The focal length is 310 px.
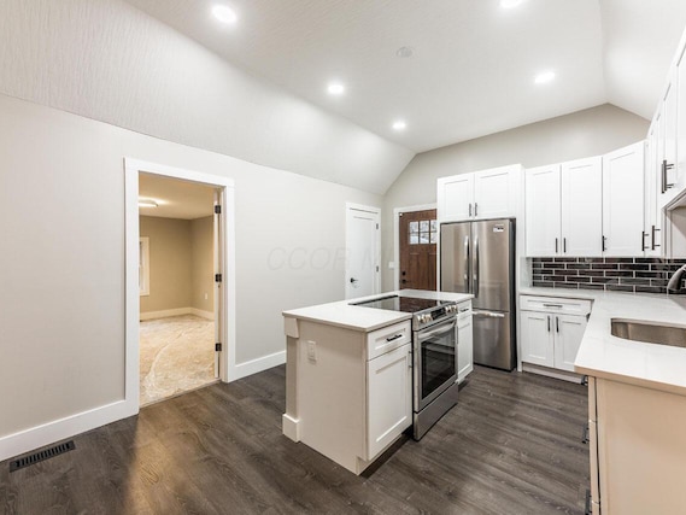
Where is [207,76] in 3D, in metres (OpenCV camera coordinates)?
(-1.17, -1.57, 2.67)

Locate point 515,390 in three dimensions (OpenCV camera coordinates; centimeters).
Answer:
(172, 132, 307)

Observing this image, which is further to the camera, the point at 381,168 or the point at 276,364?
the point at 381,168

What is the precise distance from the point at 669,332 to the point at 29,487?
3948 millimetres

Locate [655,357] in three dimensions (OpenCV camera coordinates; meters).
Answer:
(1.27, 0.41, 1.25)

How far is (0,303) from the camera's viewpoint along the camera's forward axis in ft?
6.94

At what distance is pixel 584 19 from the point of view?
2227 mm

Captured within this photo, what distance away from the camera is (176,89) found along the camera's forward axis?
263 cm

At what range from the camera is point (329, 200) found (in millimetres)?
4593

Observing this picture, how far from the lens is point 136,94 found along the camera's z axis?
249 centimetres

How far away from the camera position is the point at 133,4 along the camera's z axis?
201cm

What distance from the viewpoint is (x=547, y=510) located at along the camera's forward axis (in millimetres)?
1632

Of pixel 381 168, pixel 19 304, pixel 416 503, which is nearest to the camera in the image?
pixel 416 503

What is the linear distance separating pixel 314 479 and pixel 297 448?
34cm

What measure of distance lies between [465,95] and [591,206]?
1800mm

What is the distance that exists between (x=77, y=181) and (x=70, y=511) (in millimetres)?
2203

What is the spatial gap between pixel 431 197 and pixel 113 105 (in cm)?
417

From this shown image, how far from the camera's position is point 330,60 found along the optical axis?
2.67 meters

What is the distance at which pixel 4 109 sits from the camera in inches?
83.3

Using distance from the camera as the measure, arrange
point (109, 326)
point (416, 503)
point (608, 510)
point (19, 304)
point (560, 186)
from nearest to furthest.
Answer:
point (608, 510) < point (416, 503) < point (19, 304) < point (109, 326) < point (560, 186)

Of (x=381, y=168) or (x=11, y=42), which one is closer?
(x=11, y=42)

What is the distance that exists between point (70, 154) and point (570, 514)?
4.01 meters

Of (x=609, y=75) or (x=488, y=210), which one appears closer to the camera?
(x=609, y=75)
